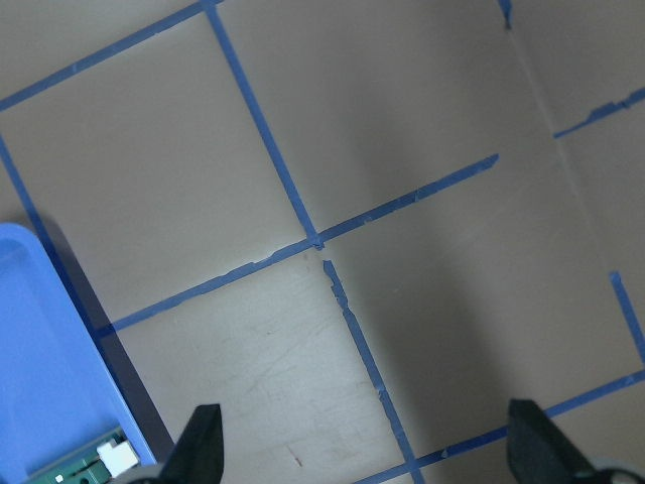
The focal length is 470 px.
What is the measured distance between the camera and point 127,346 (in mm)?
457

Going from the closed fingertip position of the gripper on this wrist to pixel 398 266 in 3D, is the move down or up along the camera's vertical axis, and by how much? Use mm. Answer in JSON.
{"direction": "up", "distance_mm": 36}

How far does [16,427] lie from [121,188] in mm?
266

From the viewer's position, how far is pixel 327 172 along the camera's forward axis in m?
0.434

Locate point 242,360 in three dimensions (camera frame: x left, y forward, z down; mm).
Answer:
(80, 453, 113)

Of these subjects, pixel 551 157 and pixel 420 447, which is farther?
pixel 420 447

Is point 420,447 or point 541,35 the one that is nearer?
point 541,35

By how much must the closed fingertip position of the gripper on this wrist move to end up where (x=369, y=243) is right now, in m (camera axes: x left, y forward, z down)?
(-0.029, 0.278, -0.058)

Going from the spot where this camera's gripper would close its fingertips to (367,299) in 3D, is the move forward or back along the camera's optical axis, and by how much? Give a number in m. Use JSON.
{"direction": "forward", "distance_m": 0.282}

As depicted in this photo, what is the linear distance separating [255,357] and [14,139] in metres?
0.310

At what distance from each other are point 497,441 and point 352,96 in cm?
35.4

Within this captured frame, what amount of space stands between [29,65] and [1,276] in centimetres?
20.5

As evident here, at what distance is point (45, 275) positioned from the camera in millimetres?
426

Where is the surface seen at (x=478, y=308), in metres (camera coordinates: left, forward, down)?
(-0.143, 0.438, 0.060)

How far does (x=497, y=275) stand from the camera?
0.435 meters

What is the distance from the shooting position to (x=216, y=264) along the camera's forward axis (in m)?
0.446

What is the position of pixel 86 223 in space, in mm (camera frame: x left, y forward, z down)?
(229, 448, -20)

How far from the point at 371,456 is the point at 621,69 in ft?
1.397

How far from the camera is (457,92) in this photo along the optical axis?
0.423 metres

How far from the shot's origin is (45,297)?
17.94 inches

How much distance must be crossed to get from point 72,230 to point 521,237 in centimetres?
42.5

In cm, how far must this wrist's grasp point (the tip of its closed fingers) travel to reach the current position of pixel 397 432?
32.2

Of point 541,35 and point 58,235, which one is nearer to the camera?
point 541,35

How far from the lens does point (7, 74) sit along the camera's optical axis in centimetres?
43.9

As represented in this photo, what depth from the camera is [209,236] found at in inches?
17.49
